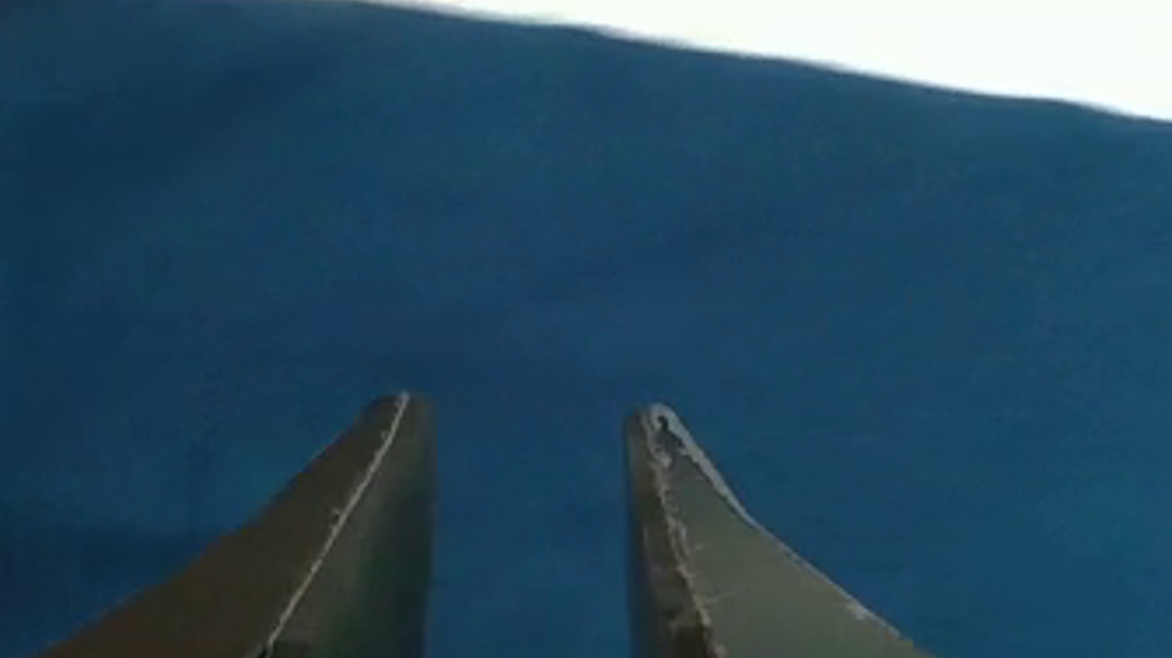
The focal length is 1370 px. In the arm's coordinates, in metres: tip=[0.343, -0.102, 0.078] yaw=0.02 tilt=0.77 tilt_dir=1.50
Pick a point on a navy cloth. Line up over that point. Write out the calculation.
Navy cloth: pixel (928, 299)
Going straight down, the gripper lands at: (504, 336)
Gap right in the image ≈ 0.066 m
Gap up in the image ≈ 0.005 m
Image right, in the arm's axes = (cos(yaw), sin(yaw)) = (cos(0.02), sin(0.02)) = (1.000, 0.020)
Image up, in the arm's axes = (-sin(yaw), cos(yaw)) = (-0.020, 1.000)
Move = gap right × image right + gap up × image up = 0.066 × (1.000, 0.020) + 0.005 × (-0.020, 1.000) = (0.066, 0.006) m
Goal = tip + move = (0.343, -0.102) + (0.066, 0.006) = (0.409, -0.096) m
Distance to move = √(0.066² + 0.006²) = 0.066 m
Lined up to begin with (within 0.02 m)? 0.066 ≥ 0.02, so no
